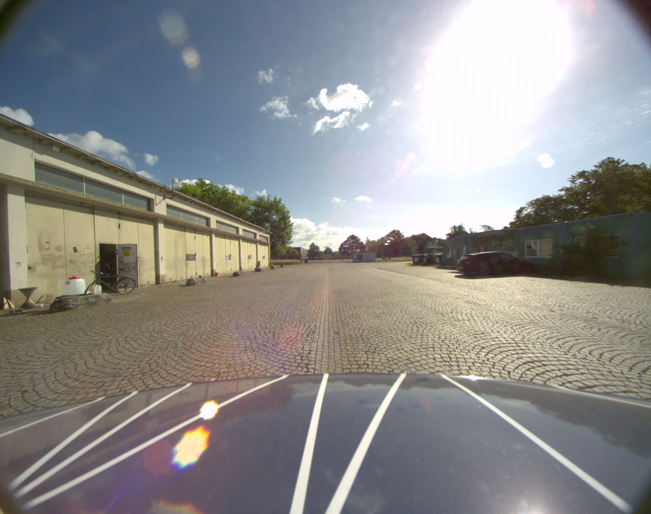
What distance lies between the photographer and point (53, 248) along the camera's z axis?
8092 mm

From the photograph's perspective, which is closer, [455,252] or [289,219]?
[455,252]

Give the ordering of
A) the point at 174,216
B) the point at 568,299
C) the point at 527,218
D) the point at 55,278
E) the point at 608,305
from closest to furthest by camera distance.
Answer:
the point at 608,305 < the point at 568,299 < the point at 55,278 < the point at 174,216 < the point at 527,218

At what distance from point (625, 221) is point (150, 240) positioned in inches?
923

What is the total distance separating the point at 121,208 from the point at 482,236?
80.5 feet

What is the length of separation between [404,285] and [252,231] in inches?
864

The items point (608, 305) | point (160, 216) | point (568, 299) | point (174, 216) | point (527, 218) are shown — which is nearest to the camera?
point (608, 305)

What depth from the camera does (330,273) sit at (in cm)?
2326

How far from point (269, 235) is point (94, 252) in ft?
88.7

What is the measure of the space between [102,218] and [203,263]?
804 cm

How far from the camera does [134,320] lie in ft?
19.9

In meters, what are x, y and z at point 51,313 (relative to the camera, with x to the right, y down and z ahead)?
(-7.43, 1.45, 6.16)

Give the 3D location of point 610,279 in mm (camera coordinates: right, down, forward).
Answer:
(13418, 944, 10823)

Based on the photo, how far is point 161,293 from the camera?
421 inches

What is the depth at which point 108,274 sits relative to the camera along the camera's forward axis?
1122 cm

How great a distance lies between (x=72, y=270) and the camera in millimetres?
8647

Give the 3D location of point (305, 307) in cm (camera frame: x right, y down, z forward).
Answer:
(-72, 158, 757)

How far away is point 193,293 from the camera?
1055 centimetres

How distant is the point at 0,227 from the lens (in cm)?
680

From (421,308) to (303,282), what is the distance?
28.7 ft

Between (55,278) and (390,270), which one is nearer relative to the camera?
(55,278)

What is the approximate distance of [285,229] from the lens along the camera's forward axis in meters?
40.5

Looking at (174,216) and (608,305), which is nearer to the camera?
(608,305)
